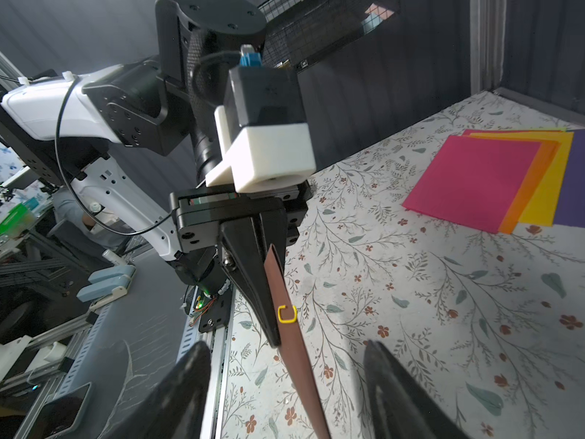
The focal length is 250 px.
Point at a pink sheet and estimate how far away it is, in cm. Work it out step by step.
Location: (465, 191)
Endpoints: (435, 157), (515, 196)
Apparent size = √((515 - 435)² + (196 - 157)²) = 89 px
Physical size ≈ 16.1 cm
Distance from the camera = focal length × physical size / apparent size = 250 × 16.1 / 89 = 45.2 cm
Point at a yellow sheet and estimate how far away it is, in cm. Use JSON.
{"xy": [538, 214], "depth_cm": 36.1}
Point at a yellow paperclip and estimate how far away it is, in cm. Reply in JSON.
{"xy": [291, 321], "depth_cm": 13.7}
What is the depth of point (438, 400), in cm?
28.0
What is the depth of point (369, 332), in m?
0.361
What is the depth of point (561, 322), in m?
0.275
